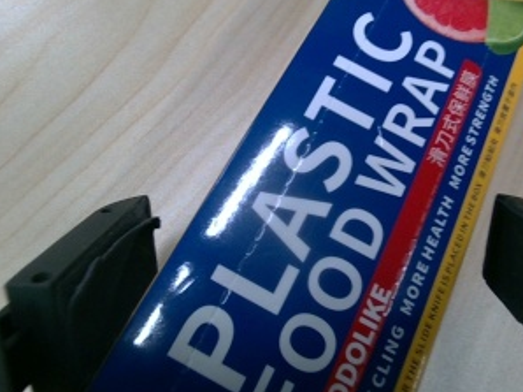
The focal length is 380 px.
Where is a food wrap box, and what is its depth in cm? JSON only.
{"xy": [292, 308], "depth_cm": 7.0}
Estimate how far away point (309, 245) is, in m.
0.07
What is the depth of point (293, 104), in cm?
8.1
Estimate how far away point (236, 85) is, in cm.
13.6
